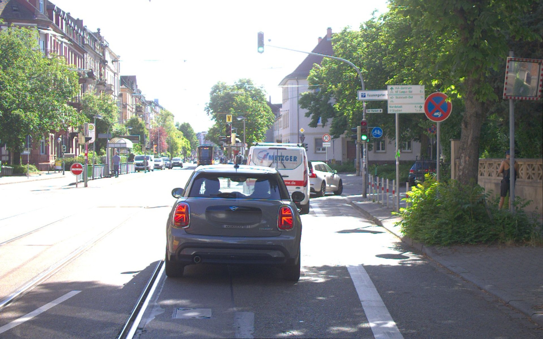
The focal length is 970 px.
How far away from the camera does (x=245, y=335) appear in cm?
845

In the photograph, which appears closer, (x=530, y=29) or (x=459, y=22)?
(x=459, y=22)

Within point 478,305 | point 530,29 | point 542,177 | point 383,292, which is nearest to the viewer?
point 478,305

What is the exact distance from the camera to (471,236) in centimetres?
1706

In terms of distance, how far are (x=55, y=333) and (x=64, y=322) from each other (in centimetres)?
62

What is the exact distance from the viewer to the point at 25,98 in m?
69.7

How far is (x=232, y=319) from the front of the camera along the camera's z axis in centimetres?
927

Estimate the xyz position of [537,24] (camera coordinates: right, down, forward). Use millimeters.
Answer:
(6073, -3198, 21957)

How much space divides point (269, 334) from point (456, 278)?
561 cm

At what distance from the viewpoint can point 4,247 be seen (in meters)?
16.4

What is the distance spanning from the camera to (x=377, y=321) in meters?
9.46

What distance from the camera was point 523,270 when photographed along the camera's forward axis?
1386cm

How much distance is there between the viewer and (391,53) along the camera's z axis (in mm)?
55542

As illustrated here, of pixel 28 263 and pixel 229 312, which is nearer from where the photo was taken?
pixel 229 312

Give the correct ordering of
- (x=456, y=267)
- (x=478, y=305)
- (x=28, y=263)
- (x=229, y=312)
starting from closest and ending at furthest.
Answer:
(x=229, y=312) < (x=478, y=305) < (x=28, y=263) < (x=456, y=267)

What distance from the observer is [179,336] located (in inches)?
327

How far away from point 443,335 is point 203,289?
11.0 feet

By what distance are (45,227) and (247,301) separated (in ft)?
37.7

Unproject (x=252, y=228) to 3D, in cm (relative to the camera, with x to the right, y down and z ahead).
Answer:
(-21, 74, 1156)

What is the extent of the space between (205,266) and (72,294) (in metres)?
1.73

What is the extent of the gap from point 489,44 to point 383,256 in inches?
175

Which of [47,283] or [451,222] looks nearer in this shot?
[47,283]

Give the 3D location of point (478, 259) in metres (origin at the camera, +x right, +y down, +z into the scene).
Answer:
(3.35, 1.50, 15.59)
